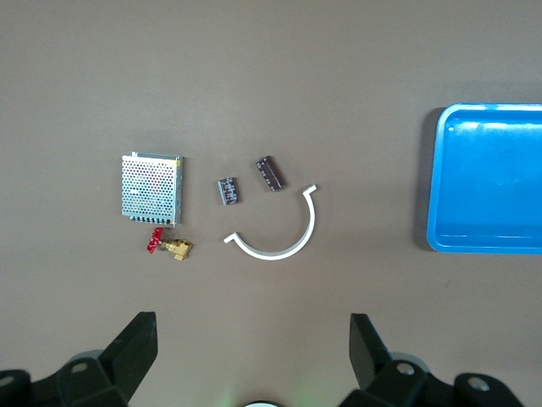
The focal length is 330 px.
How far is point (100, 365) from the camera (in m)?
0.11
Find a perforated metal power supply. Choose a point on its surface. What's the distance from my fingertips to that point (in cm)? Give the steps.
Where the fingertips would meet: at (253, 331), depth ≈ 16.4 cm
Perforated metal power supply: at (151, 175), depth ≈ 58.7 cm
Ahead = object depth − fingertip depth = 58.7 − 16.4 = 42.3 cm
Right of the fingertips ≈ -20.9 cm
Down from the fingertips ≈ -11.8 cm
Total distance = √(ahead² + right² + down²) = √(42.3² + (-20.9)² + (-11.8)²) = 48.6 cm
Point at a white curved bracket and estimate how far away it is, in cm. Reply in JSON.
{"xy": [289, 252], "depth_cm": 61.8}
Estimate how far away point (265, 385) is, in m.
0.69
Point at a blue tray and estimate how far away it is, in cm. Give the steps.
Pixel: (486, 186)
Edges: (484, 252), (486, 104)
Size in the image = √((486 − 484)² + (252 − 104)²) = 148 px
True size ≈ 26.0 cm
Depth = focal length × true size / size in the image = 330 × 26.0 / 148 = 58.0 cm
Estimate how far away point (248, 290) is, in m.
0.66
